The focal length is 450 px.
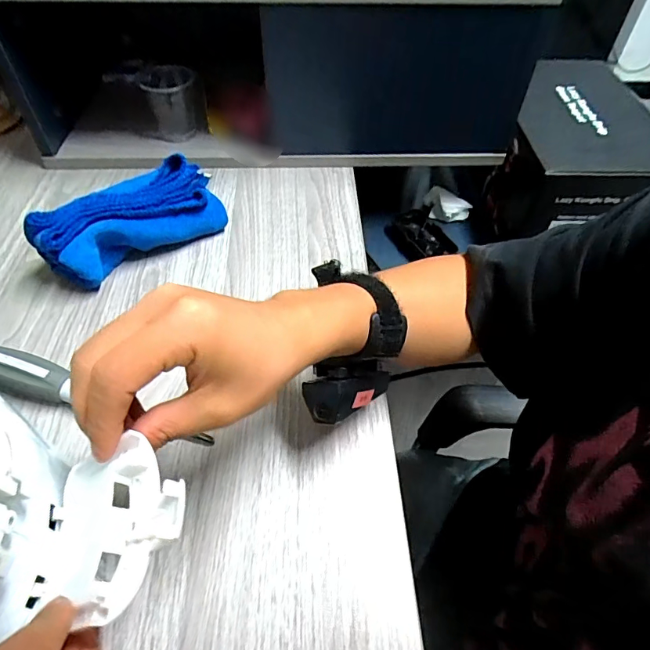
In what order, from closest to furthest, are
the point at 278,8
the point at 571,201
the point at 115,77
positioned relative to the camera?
1. the point at 278,8
2. the point at 571,201
3. the point at 115,77

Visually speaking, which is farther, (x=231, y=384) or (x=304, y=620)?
(x=304, y=620)

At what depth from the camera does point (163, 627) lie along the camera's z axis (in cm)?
27.9

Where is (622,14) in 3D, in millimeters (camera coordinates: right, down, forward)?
(1164, -1217, 1781)

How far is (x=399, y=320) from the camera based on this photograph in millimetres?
300

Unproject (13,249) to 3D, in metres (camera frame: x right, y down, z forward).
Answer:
(-0.330, -0.080, 0.482)

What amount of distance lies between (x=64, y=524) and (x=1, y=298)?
0.329 m

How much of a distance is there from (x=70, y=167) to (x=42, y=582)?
0.540m

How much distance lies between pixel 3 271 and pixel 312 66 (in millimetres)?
412

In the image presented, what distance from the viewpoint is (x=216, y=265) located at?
0.479 metres

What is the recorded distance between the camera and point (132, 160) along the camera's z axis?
586mm

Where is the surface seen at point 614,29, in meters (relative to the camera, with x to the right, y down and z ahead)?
(1.172, -1.197, 1.841)

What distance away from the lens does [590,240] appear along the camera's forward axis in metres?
0.277

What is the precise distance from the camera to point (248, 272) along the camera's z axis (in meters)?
0.477

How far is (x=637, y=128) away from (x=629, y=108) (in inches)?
2.09

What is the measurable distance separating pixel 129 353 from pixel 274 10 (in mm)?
438

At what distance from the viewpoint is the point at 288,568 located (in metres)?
0.302

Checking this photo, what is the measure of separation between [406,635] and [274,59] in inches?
22.62

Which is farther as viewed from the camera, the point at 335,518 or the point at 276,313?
the point at 335,518

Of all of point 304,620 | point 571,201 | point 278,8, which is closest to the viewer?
point 304,620

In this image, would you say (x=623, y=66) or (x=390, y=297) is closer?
(x=390, y=297)

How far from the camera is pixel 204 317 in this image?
0.198 m

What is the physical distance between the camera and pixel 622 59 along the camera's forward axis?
1.919 meters
